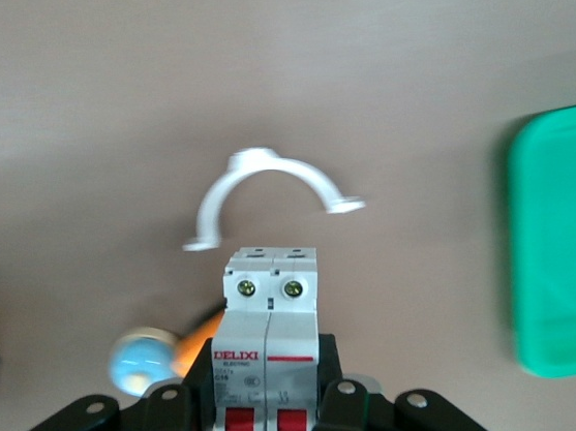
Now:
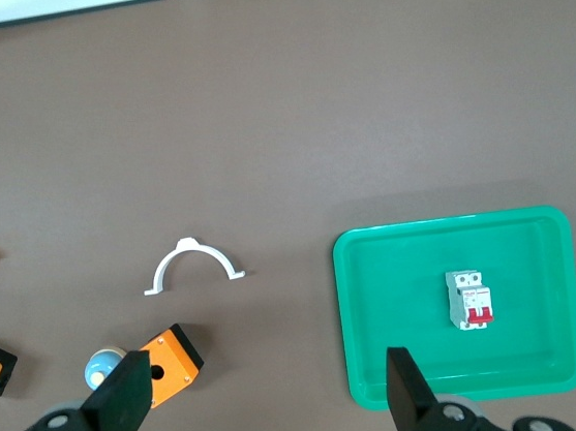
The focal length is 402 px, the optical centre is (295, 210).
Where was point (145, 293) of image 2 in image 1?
[185, 247]
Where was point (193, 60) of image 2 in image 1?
out of view
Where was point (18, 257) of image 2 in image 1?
out of view
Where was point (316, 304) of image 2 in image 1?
[469, 236]
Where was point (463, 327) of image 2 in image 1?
out of view
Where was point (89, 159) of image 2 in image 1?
[32, 4]
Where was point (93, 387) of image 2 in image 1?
[131, 394]
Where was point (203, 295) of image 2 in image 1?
[284, 238]
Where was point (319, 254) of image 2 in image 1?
[478, 157]
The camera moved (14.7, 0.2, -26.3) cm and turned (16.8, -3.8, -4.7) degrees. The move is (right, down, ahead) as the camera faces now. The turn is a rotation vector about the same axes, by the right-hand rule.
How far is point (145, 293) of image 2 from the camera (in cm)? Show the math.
In image 1: (185, 247)
Lens distortion: small
With the camera's turn undone = (185, 247) rotated by (-16.8, 3.8, 4.7) degrees = (199, 362)
Shift in y = 362 - 293 = 69 px
Pixels from centre = 362 - 210 = 152 px
Depth = (focal length · move down - pixels from centre · move ahead) / shift = (402 · 0.2 - 152 · (-26.3)) / 69 = (80.4 - (-3997.6)) / 69 = 4078 / 69 = 59.1 cm
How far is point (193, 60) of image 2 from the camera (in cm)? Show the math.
In image 1: out of view, so can't triangulate
Depth ≈ 60.0 cm
